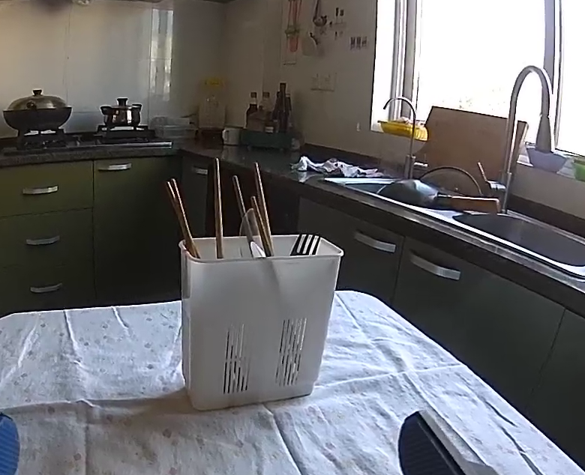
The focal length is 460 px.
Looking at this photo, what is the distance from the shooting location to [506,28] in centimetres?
139.1

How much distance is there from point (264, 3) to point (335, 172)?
130.2 centimetres

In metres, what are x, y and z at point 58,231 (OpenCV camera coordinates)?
(-0.986, -0.044, 1.792)

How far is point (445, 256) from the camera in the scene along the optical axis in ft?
3.01

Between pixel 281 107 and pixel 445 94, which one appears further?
pixel 281 107

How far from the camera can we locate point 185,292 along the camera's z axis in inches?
16.04

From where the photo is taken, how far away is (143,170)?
194.5 cm

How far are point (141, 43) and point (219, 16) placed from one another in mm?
515

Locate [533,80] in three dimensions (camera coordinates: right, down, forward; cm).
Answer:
(81.5, -52.9, 132.5)

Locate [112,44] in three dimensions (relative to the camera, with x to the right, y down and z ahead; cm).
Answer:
(-91.7, -106.8, 220.3)

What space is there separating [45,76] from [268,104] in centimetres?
115.4

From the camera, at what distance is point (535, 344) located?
74.9 centimetres

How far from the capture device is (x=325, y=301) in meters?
0.44

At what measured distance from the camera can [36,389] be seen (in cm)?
40.5

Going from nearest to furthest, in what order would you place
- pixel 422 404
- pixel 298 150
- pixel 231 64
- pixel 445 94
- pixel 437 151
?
pixel 422 404
pixel 437 151
pixel 445 94
pixel 298 150
pixel 231 64

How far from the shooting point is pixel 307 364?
0.46 metres

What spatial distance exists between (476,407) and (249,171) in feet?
3.86

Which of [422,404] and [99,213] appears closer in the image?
[422,404]

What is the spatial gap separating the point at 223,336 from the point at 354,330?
0.901 feet

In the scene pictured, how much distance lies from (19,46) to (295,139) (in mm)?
1483

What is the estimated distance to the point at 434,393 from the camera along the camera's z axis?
498 mm

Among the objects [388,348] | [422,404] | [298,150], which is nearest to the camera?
[422,404]

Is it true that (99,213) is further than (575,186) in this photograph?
Yes
